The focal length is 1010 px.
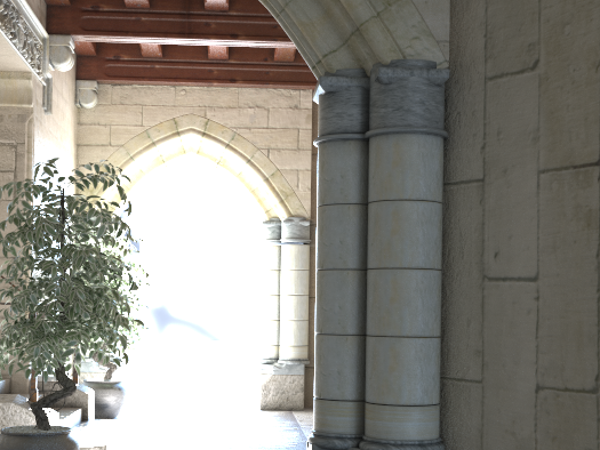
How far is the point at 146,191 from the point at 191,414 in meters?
3.22

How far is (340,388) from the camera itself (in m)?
3.55

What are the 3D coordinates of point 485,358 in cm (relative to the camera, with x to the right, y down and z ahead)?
(62, 45, 337)

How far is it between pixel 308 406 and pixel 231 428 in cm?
191

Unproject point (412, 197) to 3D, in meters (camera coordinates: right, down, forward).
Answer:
(0.38, -0.09, 3.45)

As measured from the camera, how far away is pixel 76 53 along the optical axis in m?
9.06

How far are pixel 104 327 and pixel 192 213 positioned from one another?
6.45 meters

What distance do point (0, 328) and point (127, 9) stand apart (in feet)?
8.37

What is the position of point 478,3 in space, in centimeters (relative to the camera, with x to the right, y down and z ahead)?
(61, -75, 352)

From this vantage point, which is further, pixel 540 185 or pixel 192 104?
pixel 192 104

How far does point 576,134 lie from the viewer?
122 inches

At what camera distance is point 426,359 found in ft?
11.2

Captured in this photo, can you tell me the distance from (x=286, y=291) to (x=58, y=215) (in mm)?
4507

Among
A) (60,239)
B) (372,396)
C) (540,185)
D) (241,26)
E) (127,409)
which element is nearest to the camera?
(540,185)

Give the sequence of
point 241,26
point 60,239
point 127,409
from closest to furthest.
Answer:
point 60,239
point 241,26
point 127,409

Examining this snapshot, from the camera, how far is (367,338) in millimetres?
3507

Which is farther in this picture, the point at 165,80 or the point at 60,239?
the point at 165,80

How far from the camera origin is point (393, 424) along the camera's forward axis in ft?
11.1

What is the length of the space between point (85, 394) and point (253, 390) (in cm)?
457

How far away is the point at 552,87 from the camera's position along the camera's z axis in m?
3.20

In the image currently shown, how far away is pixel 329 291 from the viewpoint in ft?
11.8

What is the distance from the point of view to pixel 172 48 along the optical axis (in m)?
9.19

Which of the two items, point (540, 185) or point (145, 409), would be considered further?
point (145, 409)
